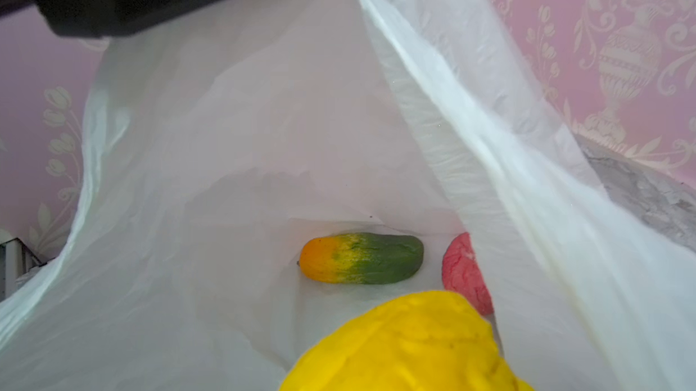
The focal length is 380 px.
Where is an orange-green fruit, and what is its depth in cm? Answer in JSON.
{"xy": [353, 257], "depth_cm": 36.8}
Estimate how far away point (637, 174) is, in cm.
53.9
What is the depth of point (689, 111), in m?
0.51
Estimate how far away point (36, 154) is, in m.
0.44
